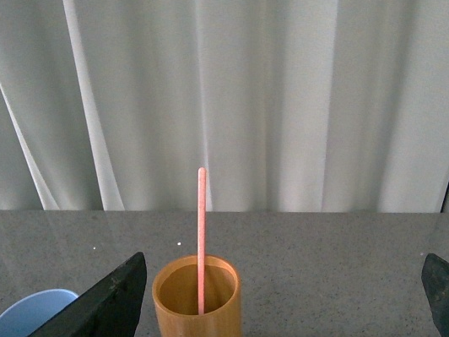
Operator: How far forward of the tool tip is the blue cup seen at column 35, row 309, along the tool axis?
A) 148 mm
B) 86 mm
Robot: A
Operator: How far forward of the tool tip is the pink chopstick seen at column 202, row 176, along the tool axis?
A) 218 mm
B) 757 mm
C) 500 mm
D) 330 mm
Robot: A
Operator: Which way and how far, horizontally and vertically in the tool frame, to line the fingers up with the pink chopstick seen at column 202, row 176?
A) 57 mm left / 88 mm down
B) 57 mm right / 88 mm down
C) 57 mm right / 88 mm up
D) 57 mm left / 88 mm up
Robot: A
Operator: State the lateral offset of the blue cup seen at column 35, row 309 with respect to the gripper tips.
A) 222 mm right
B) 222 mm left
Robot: B
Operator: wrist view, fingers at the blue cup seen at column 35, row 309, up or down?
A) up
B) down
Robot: B
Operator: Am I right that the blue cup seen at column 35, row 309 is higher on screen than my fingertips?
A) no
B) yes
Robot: A
